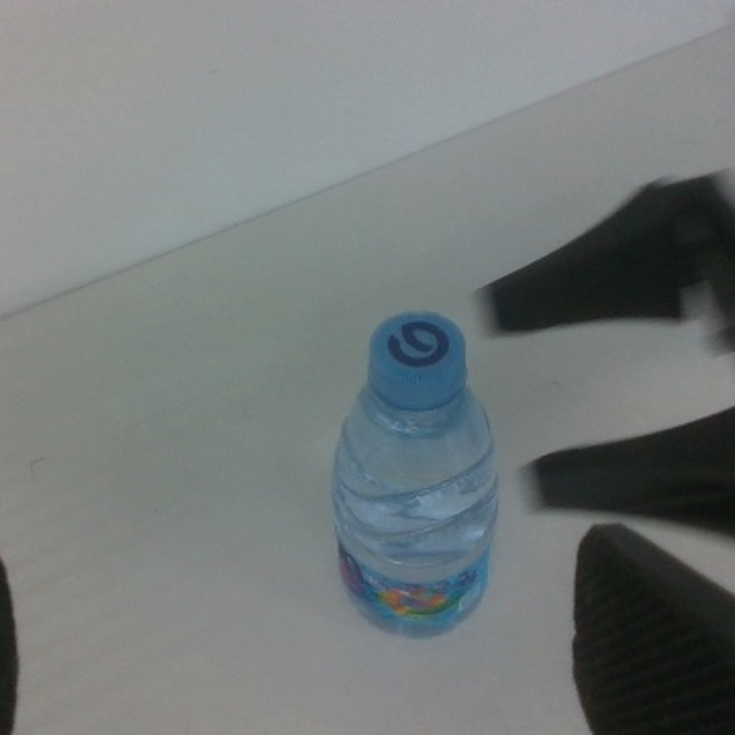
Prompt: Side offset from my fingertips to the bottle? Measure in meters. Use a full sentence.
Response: Relative to the jaws, the side-to-side position of the bottle is 0.047 meters to the right.

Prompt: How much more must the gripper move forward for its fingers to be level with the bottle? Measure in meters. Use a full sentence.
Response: Along the gripper's pointing direction, the bottle lies ahead of the fingertips by 0.194 meters.

